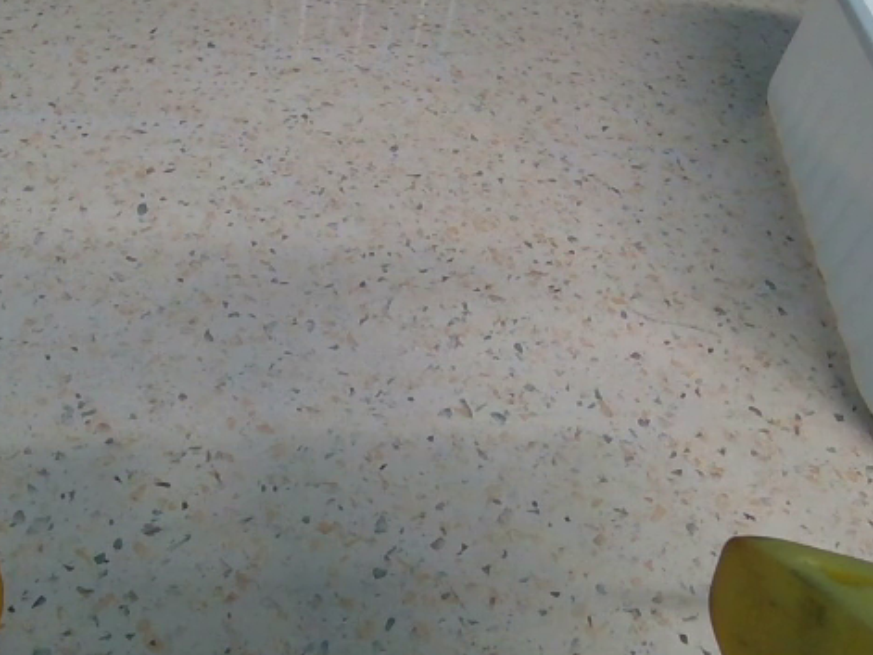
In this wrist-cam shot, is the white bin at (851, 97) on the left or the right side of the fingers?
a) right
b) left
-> a) right
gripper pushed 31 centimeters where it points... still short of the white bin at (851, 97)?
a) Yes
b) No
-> b) No
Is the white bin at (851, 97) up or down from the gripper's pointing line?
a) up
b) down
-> a) up
